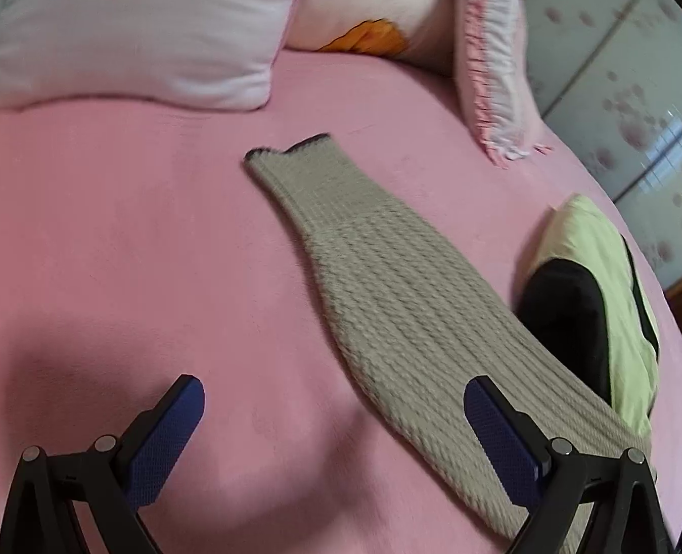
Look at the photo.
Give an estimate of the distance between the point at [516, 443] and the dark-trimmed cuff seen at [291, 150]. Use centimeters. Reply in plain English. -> Roughly 21.6 centimeters.
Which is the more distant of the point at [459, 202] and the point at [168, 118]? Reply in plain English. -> Farther: the point at [459, 202]
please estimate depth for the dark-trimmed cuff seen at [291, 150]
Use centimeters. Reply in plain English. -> About 21.1 centimeters.
